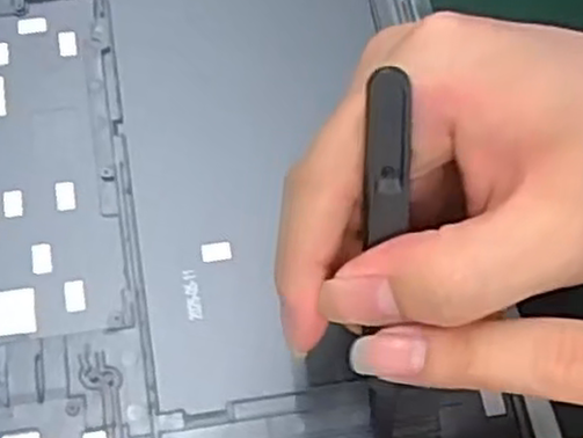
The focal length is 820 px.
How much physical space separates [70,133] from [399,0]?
0.402 ft

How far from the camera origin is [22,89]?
28.0 centimetres

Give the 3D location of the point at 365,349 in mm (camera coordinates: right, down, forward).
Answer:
(17, 31, 192)

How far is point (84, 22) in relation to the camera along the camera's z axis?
291 millimetres

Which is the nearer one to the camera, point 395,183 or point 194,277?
point 395,183

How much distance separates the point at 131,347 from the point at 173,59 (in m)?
0.103

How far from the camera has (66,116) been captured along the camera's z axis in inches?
10.86

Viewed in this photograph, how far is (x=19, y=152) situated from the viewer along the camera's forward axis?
0.269 metres

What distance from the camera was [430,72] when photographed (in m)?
0.185

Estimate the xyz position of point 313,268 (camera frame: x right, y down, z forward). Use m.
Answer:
(0.005, 0.012, 0.194)

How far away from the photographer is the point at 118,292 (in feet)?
0.817

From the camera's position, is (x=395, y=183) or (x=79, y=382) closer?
(x=395, y=183)

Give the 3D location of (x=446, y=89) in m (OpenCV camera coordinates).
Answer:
(0.033, -0.028, 0.185)

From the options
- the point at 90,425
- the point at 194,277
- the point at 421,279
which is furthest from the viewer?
the point at 194,277

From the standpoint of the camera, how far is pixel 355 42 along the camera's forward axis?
11.72 inches

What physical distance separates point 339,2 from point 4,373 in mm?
173

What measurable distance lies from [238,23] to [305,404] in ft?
0.461

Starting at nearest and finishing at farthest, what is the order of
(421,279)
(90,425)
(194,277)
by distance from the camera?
(421,279) < (90,425) < (194,277)

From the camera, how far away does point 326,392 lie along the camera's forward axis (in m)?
0.239

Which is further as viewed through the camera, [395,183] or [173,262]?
[173,262]

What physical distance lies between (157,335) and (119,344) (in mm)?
11

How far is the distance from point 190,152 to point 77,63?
0.176 ft

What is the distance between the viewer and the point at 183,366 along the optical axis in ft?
0.790
